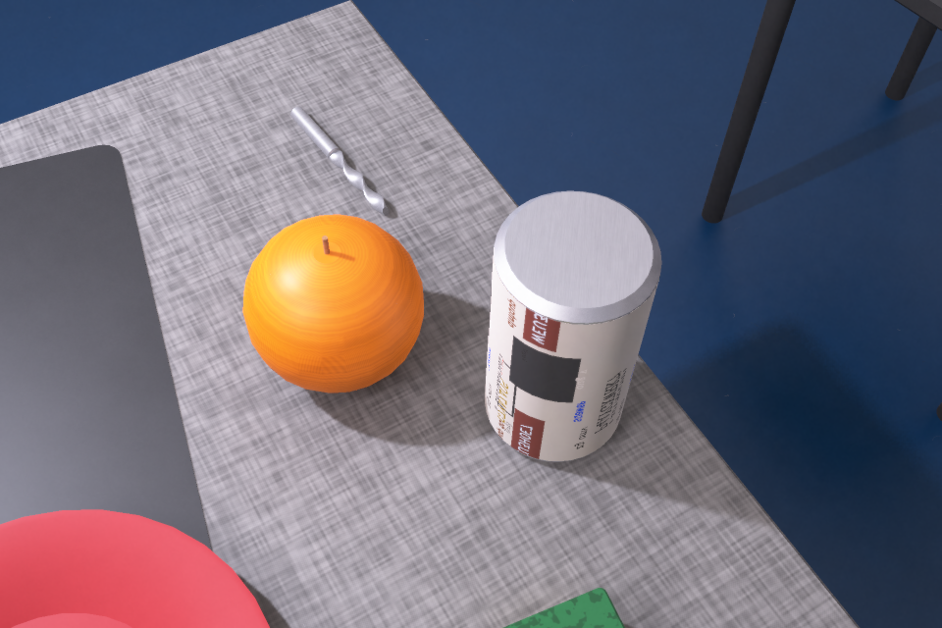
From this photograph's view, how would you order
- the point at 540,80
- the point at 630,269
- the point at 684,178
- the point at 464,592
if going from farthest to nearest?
the point at 540,80, the point at 684,178, the point at 464,592, the point at 630,269

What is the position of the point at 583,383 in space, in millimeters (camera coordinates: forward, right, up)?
(428, 46, -28)

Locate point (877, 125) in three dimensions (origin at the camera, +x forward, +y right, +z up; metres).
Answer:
(1.481, 0.577, 0.268)

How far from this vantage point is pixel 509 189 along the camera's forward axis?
139.7 centimetres

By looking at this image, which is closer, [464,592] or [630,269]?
[630,269]

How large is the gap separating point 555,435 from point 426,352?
0.299 feet

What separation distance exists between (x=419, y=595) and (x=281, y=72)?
1.116 feet

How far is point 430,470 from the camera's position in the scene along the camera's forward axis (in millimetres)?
486

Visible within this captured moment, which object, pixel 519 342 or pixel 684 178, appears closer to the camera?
pixel 519 342

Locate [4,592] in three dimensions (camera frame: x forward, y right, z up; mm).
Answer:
(438, -196, -117)

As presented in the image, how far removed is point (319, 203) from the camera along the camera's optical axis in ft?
1.895

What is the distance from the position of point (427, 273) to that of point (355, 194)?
0.223ft

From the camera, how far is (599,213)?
41.7 cm

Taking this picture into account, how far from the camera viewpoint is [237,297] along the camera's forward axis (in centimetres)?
54.0

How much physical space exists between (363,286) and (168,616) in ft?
0.526

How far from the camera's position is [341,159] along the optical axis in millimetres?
586

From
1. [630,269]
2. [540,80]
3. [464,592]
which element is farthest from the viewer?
[540,80]

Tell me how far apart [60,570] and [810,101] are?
1320 millimetres

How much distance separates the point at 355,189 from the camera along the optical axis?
1.916 ft

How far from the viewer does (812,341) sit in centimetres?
126.6

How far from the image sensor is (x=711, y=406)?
47.69 inches

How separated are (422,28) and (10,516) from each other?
4.053 ft
